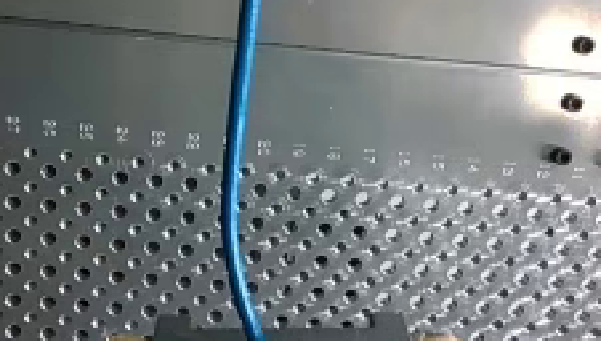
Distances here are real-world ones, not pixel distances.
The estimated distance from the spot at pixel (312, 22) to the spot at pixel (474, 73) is 10 centimeters.
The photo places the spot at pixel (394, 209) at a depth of 47 centimeters.
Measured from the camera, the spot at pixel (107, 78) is 45 centimeters away.
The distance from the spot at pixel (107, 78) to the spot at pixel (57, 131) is 4 centimeters.
